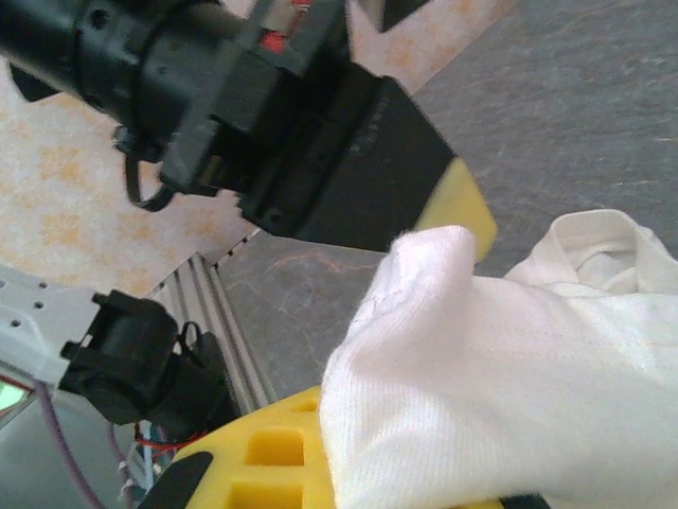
Relative to the camera, the surface at column 147, row 382 sits at a depth of 12.8 inches.
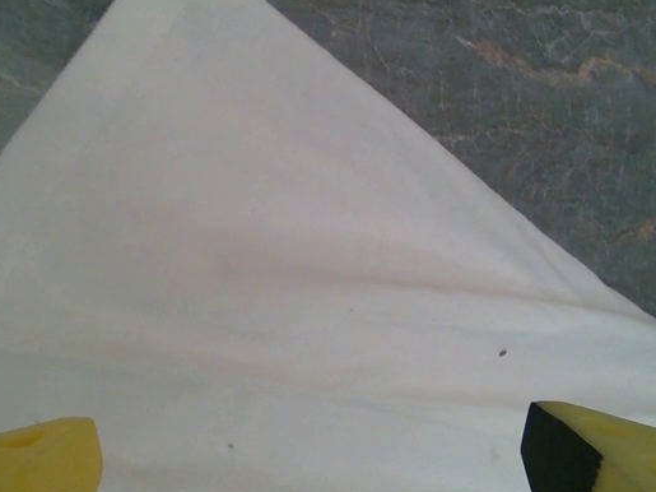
Relative to the camera, the surface at column 595, row 185 sits at a depth of 12.1 inches.
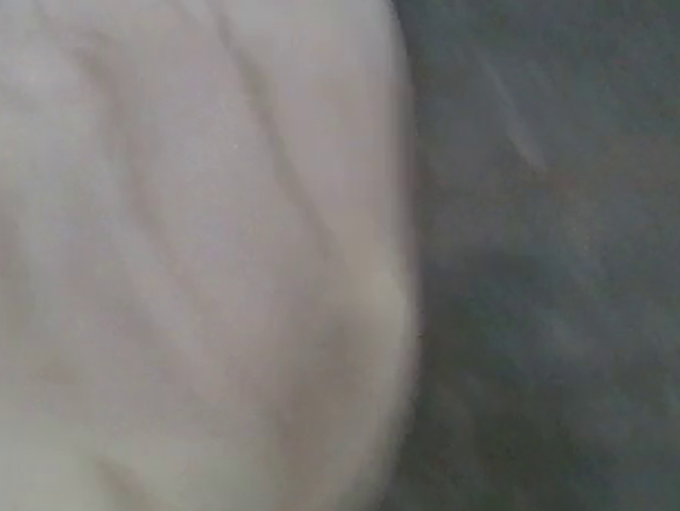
Relative to the camera, the surface at column 363, row 72 sits at a depth of 6.1 inches.
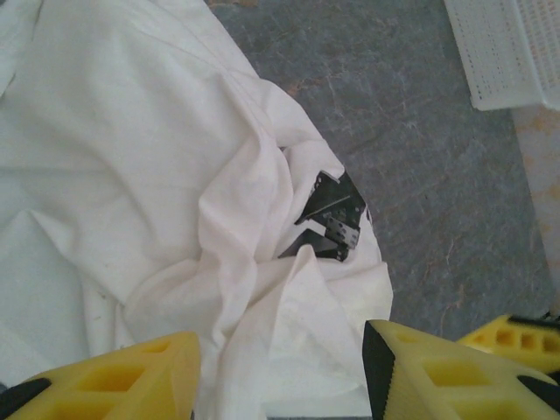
Relative to the camera, the surface at column 25, row 322 sits at a depth of 8.2 inches.
